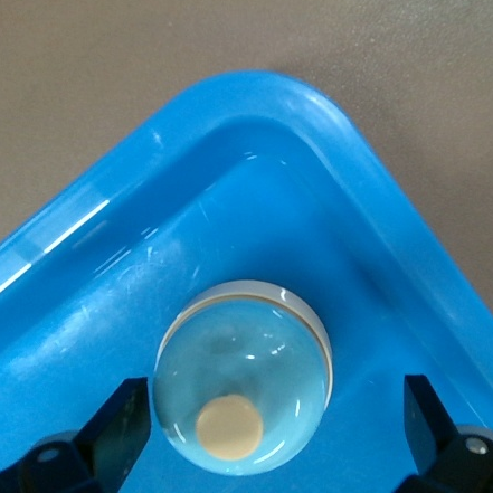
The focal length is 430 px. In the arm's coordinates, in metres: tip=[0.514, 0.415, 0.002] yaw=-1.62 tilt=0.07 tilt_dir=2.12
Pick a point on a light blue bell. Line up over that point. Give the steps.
Light blue bell: pixel (244, 377)
Where the gripper would land: (275, 383)
Error right in the image ≈ -0.006 m
Error up in the image ≈ 0.020 m
Image right, in the arm's axes = (cos(yaw), sin(yaw)) = (cos(-1.62), sin(-1.62)) = (-0.049, -0.999)
Image up, in the arm's axes = (-sin(yaw), cos(yaw)) = (0.999, -0.049)
Move = error right × image right + error up × image up = -0.006 × (-0.049, -0.999) + 0.020 × (0.999, -0.049) = (0.020, 0.005) m
Target = tip + move = (0.514, 0.415) + (0.020, 0.005) = (0.534, 0.420) m
Distance to move = √(0.020² + 0.005²) = 0.021 m
Lined up already (within 0.02 m)? 0.021 ≥ 0.02, so no
